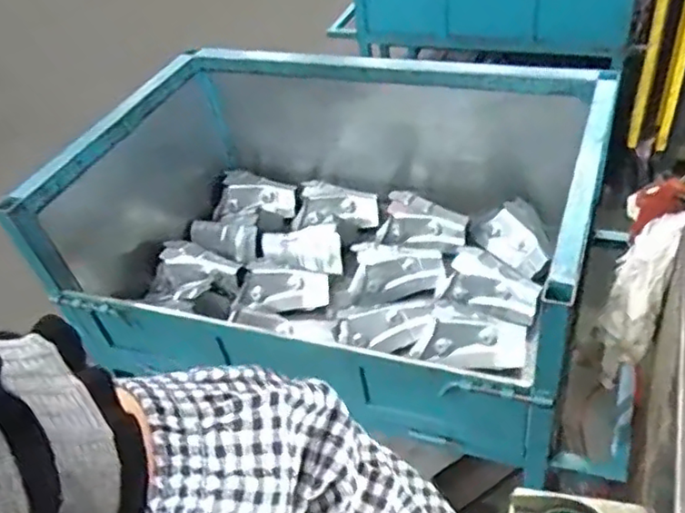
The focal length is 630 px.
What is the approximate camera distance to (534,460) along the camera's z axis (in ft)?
3.38

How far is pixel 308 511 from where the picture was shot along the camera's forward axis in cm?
30.2

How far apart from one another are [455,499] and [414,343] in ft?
1.78

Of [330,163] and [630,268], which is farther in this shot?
[330,163]

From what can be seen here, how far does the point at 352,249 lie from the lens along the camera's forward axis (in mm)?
1379

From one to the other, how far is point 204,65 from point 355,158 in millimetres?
405

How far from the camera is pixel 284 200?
63.22 inches

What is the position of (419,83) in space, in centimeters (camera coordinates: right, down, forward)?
(17.1, -37.8, 139.1)

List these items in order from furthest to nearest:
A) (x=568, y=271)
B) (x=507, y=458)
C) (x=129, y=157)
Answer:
(x=129, y=157)
(x=507, y=458)
(x=568, y=271)

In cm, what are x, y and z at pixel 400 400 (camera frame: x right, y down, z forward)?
(10.2, 25.4, 108.6)

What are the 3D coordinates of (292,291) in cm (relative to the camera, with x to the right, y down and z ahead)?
(-10.6, 7.8, 137.9)

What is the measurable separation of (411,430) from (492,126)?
730mm

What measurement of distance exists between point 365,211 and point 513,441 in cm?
69.7

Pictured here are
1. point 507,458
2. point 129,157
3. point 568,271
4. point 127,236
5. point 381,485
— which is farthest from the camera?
point 127,236

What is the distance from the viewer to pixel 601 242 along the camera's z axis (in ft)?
4.45

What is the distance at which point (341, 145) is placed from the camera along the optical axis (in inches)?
62.32

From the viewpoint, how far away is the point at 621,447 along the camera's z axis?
1026mm

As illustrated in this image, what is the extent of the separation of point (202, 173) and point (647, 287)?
1.08 meters

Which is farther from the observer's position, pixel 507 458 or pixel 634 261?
pixel 507 458

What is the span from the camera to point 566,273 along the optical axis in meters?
0.82

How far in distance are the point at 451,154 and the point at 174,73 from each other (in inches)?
25.51

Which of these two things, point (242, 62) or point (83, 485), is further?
point (242, 62)

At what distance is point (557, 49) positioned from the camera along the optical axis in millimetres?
2256
